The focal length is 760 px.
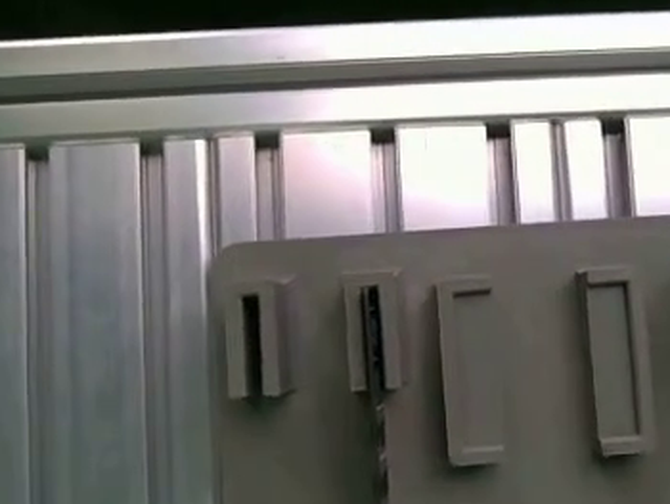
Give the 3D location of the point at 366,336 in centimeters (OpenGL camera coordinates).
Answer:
(1.0, -2.5, -22.4)

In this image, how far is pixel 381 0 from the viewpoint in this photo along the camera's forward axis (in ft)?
3.455

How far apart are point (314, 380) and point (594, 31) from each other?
151 mm

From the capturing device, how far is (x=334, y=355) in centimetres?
24.7

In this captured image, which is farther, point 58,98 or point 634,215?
point 58,98

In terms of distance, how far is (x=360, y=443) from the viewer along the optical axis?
24.3 centimetres

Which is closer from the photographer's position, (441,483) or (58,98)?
(441,483)

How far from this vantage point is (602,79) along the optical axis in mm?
256

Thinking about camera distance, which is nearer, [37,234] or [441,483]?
[441,483]

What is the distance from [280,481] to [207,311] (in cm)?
6.1

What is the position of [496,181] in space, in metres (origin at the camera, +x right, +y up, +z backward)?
(0.056, 0.024, -0.258)

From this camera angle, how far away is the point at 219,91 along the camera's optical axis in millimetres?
268

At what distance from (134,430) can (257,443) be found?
0.042 metres

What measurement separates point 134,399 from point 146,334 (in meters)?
0.022

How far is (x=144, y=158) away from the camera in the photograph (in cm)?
26.4

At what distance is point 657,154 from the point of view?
25.2 centimetres

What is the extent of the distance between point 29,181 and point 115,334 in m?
0.060

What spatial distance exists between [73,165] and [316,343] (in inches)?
4.02

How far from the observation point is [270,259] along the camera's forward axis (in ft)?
0.826

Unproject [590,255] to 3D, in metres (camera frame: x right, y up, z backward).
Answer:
(0.084, -0.001, -0.244)

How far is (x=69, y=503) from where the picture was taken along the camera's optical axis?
25.3 centimetres
